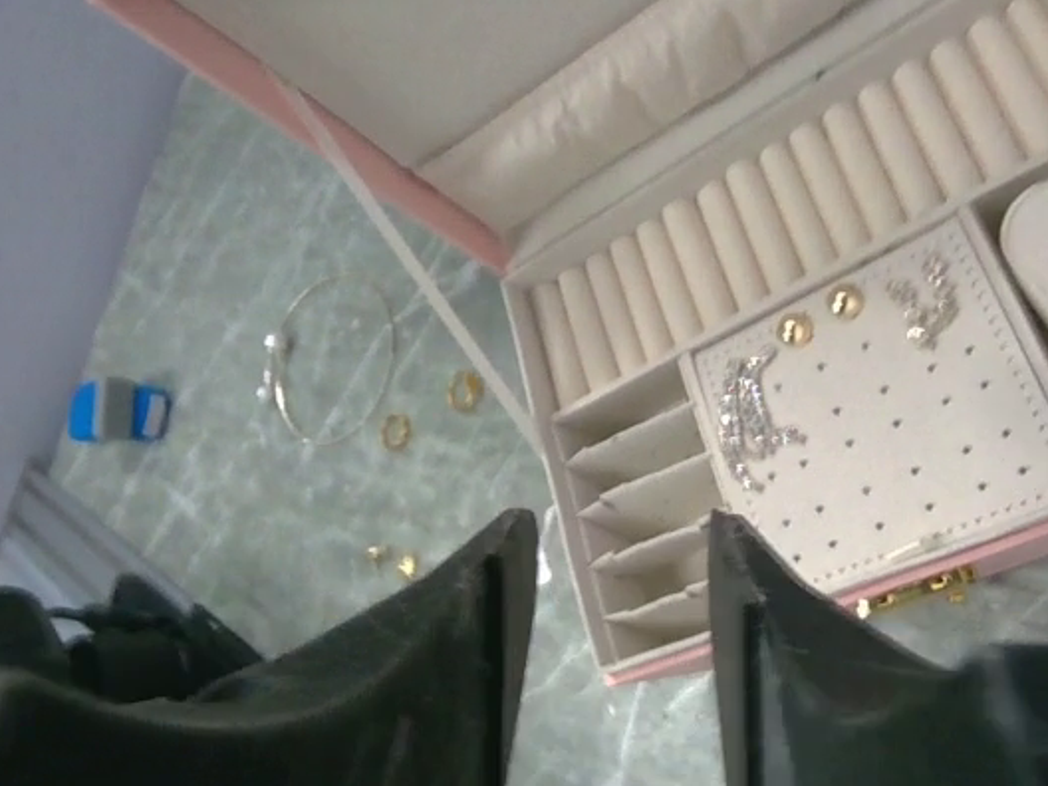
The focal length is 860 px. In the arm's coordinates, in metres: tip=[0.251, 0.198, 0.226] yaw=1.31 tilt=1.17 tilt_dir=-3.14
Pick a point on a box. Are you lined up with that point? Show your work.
Box: pixel (729, 155)
Going straight down, the gripper lands at: (869, 568)
Error right in the image ≈ -0.047 m
Error up in the image ≈ 0.154 m
Image right, in the arm's axes = (cos(yaw), sin(yaw)) = (cos(1.31), sin(1.31)) = (0.258, 0.966)
Image up, in the arm's axes = (-sin(yaw), cos(yaw)) = (-0.966, 0.258)
Move = error right × image right + error up × image up = -0.047 × (0.258, 0.966) + 0.154 × (-0.966, 0.258) = (-0.161, -0.006) m
Target = tip + move = (0.251, 0.198) + (-0.161, -0.006) = (0.090, 0.192) m
Length of the move = √((-0.161)² + (-0.006)²) = 0.161 m
Lined up (within 0.02 m)? 0.161 ≥ 0.02, so no
